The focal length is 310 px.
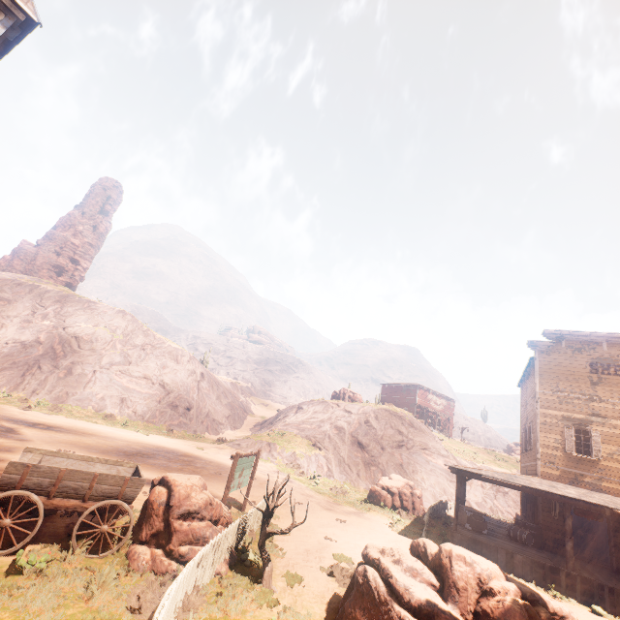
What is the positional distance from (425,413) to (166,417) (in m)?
38.4

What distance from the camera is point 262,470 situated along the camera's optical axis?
2378 centimetres

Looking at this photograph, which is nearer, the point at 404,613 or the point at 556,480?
the point at 404,613

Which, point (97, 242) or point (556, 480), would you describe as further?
point (97, 242)

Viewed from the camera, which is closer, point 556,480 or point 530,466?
point 556,480

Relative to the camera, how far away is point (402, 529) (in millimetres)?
16312

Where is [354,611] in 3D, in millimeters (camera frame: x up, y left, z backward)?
(-5898, -861, -6059)

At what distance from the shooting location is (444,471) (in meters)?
30.2

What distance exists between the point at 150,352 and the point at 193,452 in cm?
1931

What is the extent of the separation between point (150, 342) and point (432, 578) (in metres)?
41.5

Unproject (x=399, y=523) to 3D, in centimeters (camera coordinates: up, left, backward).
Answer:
(-1200, -504, -1742)

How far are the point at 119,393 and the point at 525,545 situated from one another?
116 ft

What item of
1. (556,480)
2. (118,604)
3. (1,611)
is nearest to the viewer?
(1,611)

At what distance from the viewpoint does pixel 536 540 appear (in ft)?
51.5

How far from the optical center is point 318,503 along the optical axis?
57.9 ft

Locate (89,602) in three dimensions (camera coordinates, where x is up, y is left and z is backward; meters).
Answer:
(-5.11, 3.86, -5.43)

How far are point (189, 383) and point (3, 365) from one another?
17422mm

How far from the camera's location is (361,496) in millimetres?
23344

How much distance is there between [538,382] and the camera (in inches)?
739

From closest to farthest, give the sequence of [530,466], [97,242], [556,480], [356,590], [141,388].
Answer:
[356,590], [556,480], [530,466], [141,388], [97,242]

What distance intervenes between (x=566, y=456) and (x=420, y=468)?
15073 millimetres

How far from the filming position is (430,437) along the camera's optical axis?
32.8m

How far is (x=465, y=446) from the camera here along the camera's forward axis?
41.4 metres
